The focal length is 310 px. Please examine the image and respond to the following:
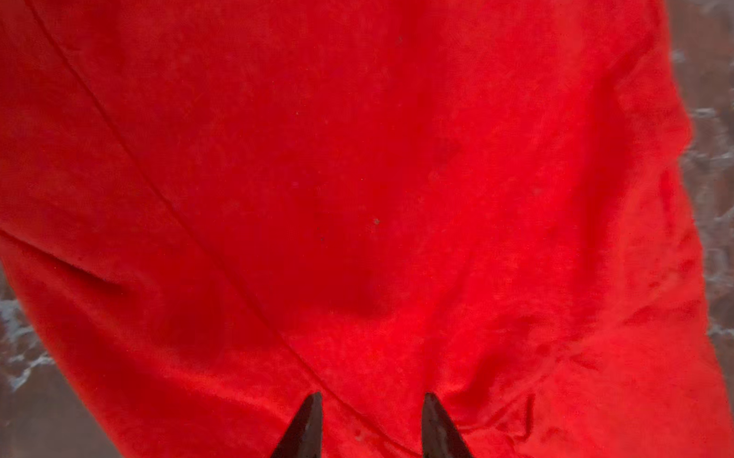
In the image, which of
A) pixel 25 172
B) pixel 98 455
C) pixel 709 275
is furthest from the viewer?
pixel 709 275

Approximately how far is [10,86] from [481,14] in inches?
6.32

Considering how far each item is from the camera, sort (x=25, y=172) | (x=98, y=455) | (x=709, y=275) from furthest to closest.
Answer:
(x=709, y=275), (x=98, y=455), (x=25, y=172)

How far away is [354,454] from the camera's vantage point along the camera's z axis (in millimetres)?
126

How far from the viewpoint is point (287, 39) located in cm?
11.5

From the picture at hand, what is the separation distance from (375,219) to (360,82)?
0.161ft

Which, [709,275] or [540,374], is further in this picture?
[709,275]

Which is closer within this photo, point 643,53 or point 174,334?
point 174,334

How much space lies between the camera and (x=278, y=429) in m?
0.115

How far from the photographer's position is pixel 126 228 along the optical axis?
10.3 cm

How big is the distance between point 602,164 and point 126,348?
18.9 cm

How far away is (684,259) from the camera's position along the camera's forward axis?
14.3 cm

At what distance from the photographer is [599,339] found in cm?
13.3

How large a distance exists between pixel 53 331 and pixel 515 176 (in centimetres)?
16.8

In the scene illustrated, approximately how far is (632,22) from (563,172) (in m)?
0.069

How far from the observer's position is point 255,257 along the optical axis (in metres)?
0.117

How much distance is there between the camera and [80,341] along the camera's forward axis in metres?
0.097

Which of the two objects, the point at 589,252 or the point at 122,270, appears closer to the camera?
the point at 122,270

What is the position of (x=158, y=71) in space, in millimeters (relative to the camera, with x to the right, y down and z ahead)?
(-70, -49, 107)

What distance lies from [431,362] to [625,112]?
0.417 feet

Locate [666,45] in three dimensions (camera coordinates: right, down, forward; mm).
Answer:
(134, -77, 139)

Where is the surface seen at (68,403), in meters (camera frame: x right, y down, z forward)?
(-0.111, 0.061, 0.116)

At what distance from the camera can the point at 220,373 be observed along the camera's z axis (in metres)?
0.109
